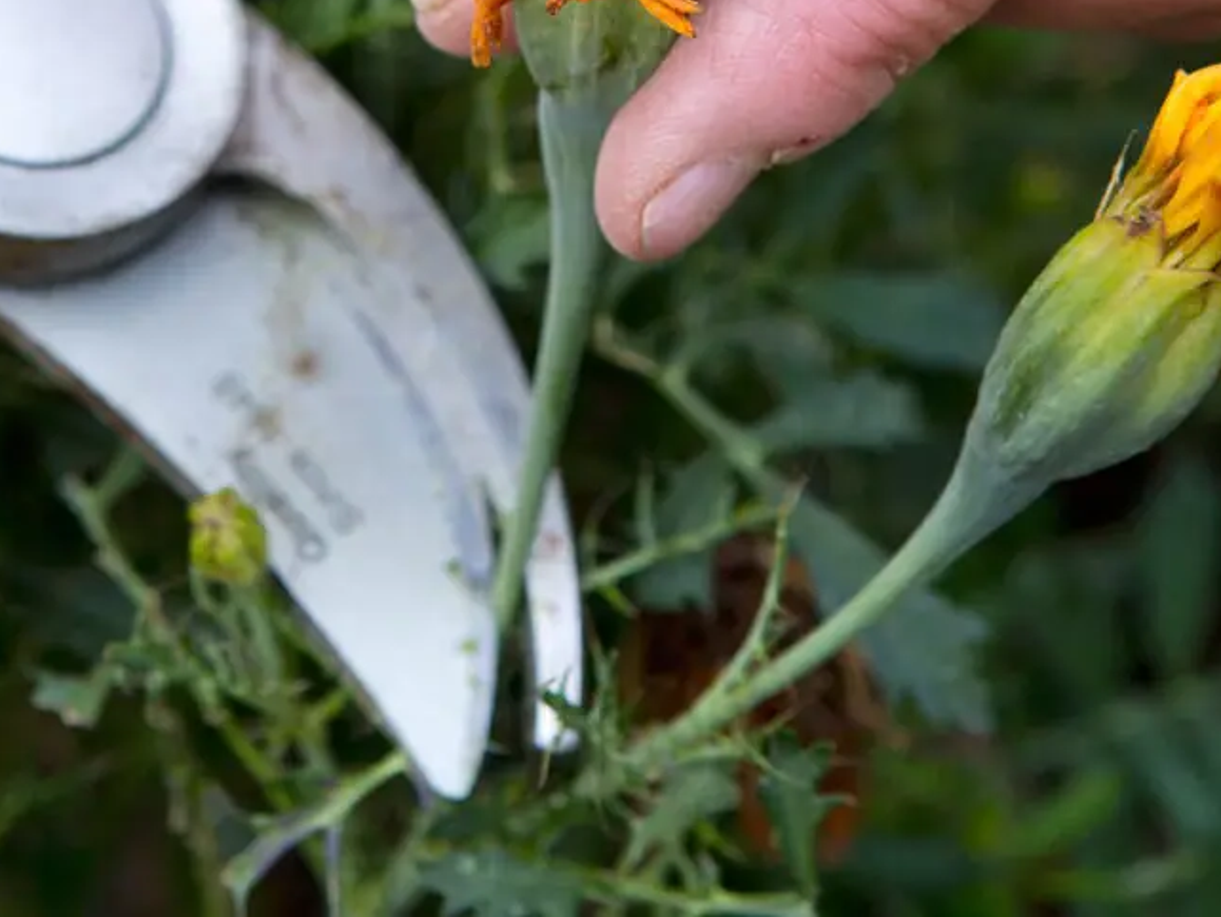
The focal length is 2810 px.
From the image, the width of the flower bud seen at (1098, 362) is estimated at 1.3 cm.
The physical width of the shear blade seen at (299, 448) comes out to 2.1 cm.
Of the shear pivot bolt and the flower bud seen at (1098, 362), the one farther from the camera is the shear pivot bolt.
The distance between the lens and the shear blade seen at (299, 448) is 22.1 cm.
